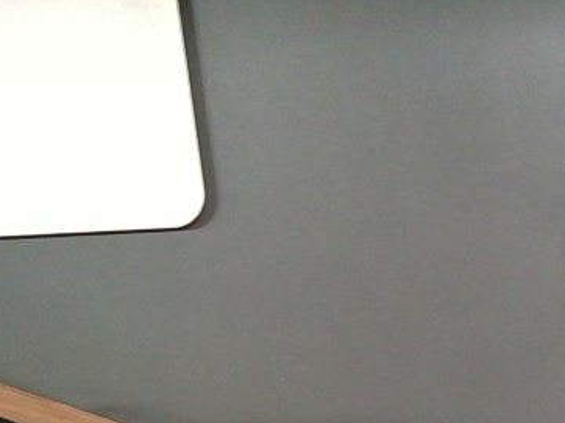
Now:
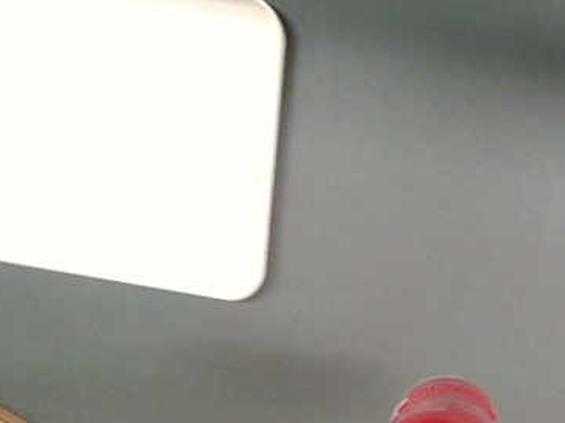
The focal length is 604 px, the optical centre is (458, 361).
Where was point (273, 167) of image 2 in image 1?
[194, 92]
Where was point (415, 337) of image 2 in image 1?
[361, 227]
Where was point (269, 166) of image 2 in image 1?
[189, 91]
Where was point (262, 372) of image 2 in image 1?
[227, 294]
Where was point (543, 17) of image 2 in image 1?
out of view
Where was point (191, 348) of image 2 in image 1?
[158, 286]
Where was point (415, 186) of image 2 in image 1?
[327, 77]
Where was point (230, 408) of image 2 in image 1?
[205, 337]
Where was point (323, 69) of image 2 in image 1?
out of view
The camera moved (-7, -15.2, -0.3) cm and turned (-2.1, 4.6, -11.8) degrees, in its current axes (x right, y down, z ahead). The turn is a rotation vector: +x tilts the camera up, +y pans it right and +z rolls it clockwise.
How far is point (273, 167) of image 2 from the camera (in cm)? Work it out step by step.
Match in image 1: (194, 92)
Lens distortion: small
Corrected for the turn = (194, 92) rotated by (2.1, -4.6, 11.8) degrees = (196, -2)
Parallax in y = -2 − 167 = -169 px
Pixels from centre = -2 − 361 = -363 px
Depth = (focal length × move down − pixels from centre × move ahead) ÷ parallax = (604 × (-15.2) − (-363) × (-0.3)) ÷ (-169) = (-9180.8 − 108.9) ÷ (-169) = -9289.7 ÷ (-169) = 55.0 cm
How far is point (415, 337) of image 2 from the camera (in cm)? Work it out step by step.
Match in image 1: (361, 227)
Lens distortion: small
Corrected for the turn = (361, 227) rotated by (2.1, -4.6, 11.8) degrees = (342, 179)
Parallax in y = 179 − 337 = -158 px
Pixels from centre = 179 − 361 = -182 px
Depth = (focal length × move down − pixels from centre × move ahead) ÷ parallax = (604 × (-15.2) − (-182) × (-0.3)) ÷ (-158) = (-9180.8 − 54.6) ÷ (-158) = -9235.4 ÷ (-158) = 58.5 cm
